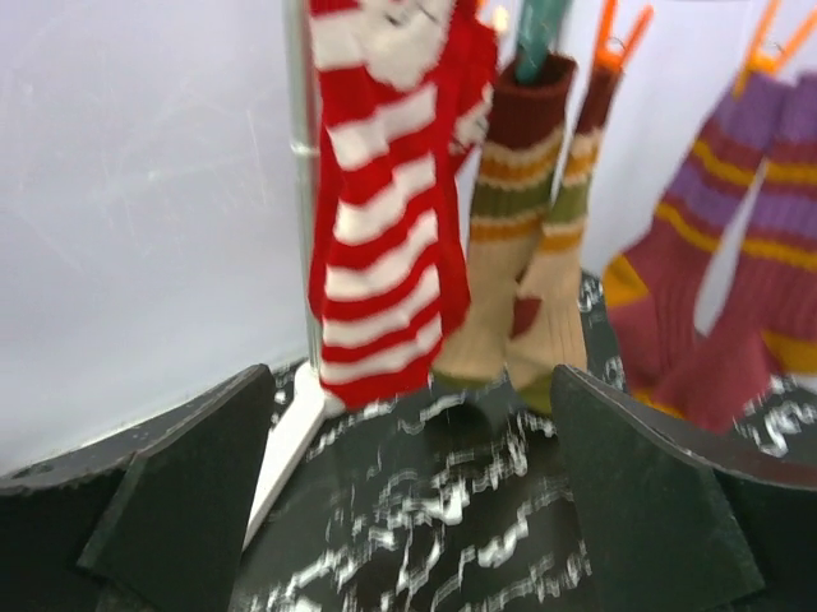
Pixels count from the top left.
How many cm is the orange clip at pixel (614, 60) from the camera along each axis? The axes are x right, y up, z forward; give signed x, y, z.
(12.6, 15.7, 31.0)
